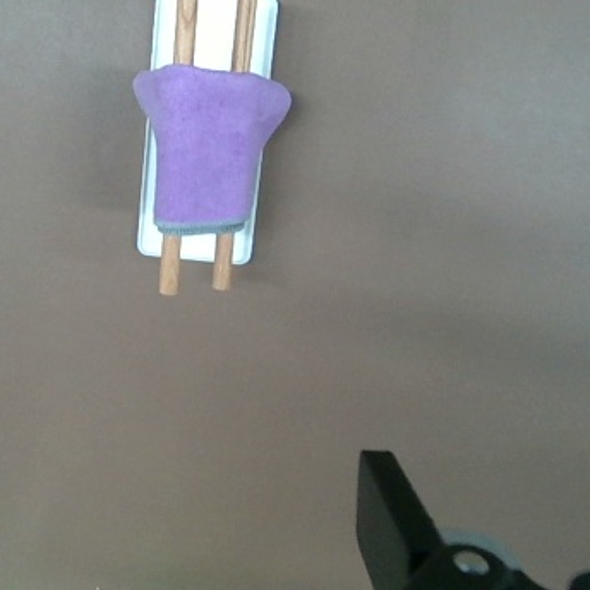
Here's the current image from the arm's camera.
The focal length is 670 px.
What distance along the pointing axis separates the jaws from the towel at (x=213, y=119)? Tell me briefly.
About 326 millimetres along the axis.
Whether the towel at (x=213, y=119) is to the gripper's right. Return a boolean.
true
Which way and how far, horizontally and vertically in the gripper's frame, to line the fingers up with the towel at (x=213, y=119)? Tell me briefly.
Shift 15 millimetres right and 119 millimetres up.
